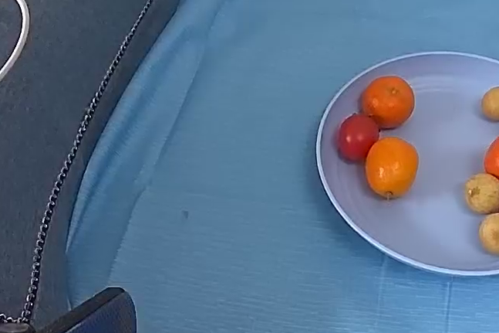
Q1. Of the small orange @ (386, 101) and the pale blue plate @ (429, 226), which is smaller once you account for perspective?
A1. The small orange.

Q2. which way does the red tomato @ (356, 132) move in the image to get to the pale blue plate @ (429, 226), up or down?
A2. Down.

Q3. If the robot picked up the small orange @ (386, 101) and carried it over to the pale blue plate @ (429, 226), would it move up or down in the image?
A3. Down.

